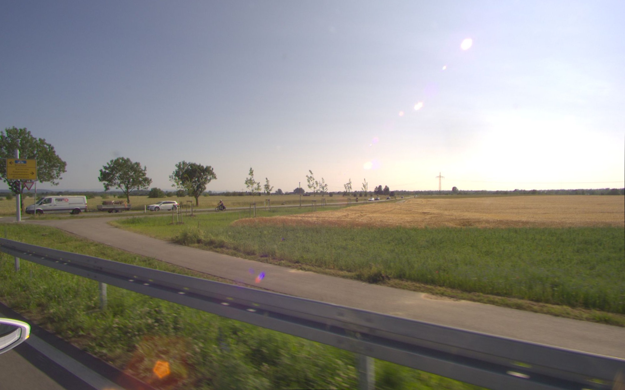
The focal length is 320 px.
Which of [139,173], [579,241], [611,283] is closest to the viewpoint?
[611,283]

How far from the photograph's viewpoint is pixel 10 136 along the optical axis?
147ft

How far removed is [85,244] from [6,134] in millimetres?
43625

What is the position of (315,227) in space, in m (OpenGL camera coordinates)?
(0.17, -2.02, -25.35)

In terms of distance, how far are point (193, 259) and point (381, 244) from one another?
34.0ft

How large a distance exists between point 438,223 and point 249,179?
20983 mm

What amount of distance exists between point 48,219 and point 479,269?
1398 inches

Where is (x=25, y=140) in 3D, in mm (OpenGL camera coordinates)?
(-41838, 8435, -46505)

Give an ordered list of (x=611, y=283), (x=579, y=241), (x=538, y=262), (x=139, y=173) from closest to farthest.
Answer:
(x=611, y=283) < (x=538, y=262) < (x=579, y=241) < (x=139, y=173)

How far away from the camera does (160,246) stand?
59.1ft

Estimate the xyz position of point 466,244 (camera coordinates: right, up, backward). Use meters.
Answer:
(9.52, -2.60, -19.74)

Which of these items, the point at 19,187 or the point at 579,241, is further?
the point at 19,187

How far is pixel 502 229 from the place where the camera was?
27970 mm

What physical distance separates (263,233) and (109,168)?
48181 millimetres

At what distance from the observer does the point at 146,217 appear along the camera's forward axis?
3373 centimetres

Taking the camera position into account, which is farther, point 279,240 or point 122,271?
point 279,240

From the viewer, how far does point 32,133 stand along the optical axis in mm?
46308

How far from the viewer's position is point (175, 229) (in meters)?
24.4

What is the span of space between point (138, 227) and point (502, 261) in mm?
25028

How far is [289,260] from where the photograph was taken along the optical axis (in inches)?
611

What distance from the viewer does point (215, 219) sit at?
3380 cm

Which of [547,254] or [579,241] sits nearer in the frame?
[547,254]

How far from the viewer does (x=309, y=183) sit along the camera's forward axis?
51036 millimetres
